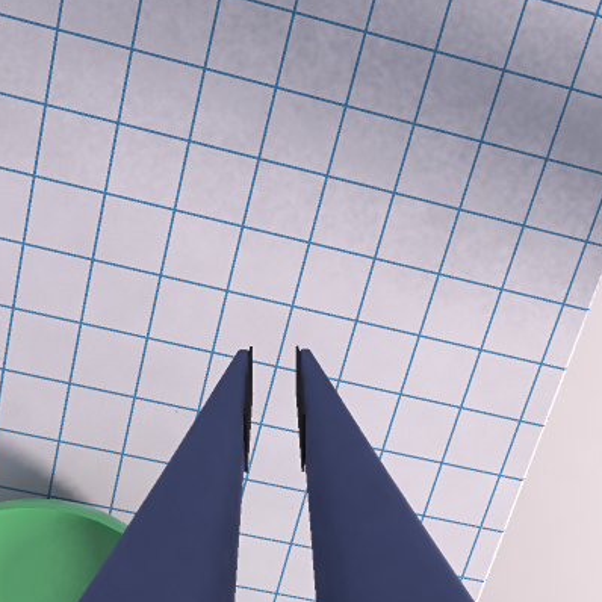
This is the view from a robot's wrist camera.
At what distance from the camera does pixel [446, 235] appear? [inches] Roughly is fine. Close to 10in.
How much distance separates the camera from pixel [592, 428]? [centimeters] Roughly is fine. That's 124cm.
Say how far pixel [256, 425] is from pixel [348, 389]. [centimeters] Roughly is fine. Straight line: 4cm.
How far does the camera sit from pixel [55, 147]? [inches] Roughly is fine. 9in, roughly.
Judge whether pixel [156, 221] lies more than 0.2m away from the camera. Yep
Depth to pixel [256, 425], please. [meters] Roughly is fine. Close to 0.27m.
